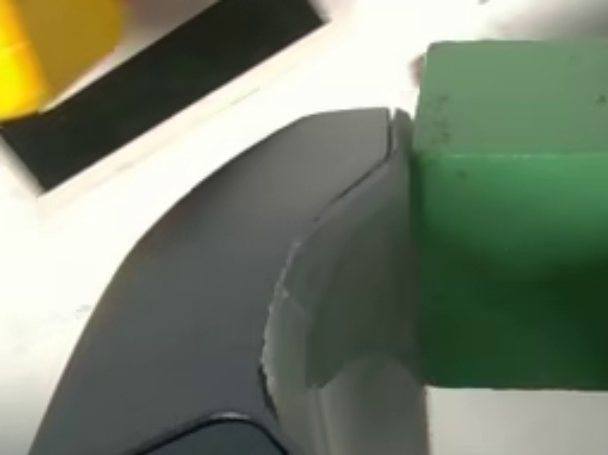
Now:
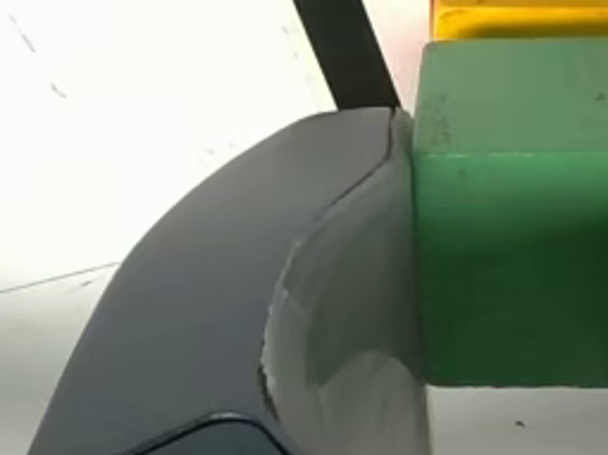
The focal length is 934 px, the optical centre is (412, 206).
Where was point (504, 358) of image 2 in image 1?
on the gripper
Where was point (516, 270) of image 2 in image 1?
moved
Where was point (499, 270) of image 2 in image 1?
moved
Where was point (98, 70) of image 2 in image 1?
out of view
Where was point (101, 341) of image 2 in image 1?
on the gripper
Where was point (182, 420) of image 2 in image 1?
on the gripper
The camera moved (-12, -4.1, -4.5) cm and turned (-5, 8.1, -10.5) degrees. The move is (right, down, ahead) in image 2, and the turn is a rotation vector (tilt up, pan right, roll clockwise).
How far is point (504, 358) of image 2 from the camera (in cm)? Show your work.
Match in image 1: it moves with the camera, so can't triangulate
Depth ≈ 12.5 cm
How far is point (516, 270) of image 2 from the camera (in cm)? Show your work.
Match in image 1: it moved, so can't triangulate
Depth ≈ 11.9 cm
